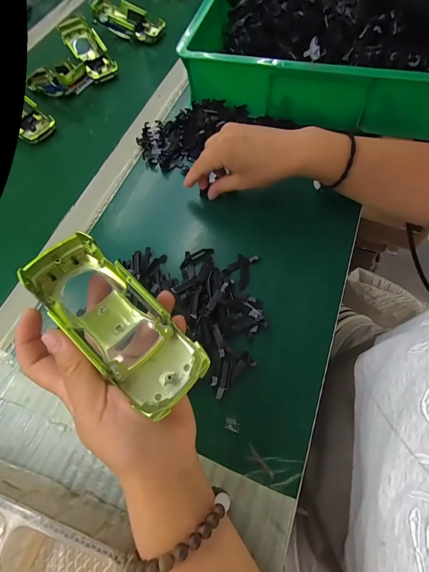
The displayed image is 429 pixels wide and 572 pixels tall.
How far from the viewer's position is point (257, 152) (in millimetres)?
284

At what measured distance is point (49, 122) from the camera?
1.493ft

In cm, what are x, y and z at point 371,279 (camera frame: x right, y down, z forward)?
(36.1, -1.6, 67.8)

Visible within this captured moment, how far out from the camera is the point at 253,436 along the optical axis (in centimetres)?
25.3

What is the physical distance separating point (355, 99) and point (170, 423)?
406 millimetres

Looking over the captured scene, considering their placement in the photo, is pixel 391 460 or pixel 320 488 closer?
pixel 391 460

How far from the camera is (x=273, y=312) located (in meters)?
0.30

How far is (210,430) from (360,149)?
298 mm

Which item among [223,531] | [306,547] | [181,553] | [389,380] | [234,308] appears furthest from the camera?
[306,547]

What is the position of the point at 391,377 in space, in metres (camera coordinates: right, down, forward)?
(0.138, 0.072, 0.230)

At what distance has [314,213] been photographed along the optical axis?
364 mm

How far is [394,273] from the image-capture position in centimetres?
98.8

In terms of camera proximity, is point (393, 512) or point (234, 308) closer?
point (393, 512)

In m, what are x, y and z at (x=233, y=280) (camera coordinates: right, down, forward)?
(0.021, -0.005, 0.314)

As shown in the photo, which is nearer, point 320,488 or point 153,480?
point 153,480

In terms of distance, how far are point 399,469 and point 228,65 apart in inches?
16.96

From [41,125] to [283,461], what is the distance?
0.55m

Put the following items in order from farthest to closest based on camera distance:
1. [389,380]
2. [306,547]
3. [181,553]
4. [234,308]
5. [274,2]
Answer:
[274,2], [306,547], [234,308], [389,380], [181,553]

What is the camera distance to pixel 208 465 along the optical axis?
0.24 meters

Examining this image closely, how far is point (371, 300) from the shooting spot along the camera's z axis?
2.077 ft

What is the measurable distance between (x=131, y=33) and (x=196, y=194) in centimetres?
39.9

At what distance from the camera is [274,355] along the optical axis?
280mm

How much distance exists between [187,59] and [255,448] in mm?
441
